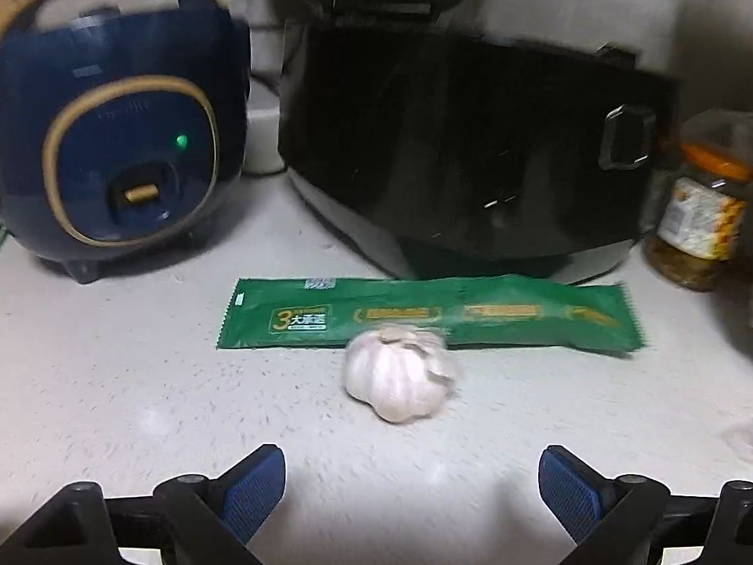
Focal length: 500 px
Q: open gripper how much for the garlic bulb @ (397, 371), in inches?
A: approx. 2.1 in
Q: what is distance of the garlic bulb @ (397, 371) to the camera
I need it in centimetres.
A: approx. 22.1 cm
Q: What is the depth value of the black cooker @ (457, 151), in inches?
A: approx. 10.3 in
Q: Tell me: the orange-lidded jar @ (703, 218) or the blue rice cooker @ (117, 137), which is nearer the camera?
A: the blue rice cooker
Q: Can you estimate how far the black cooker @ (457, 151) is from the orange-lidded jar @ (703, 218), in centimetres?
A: approx. 22.2 cm
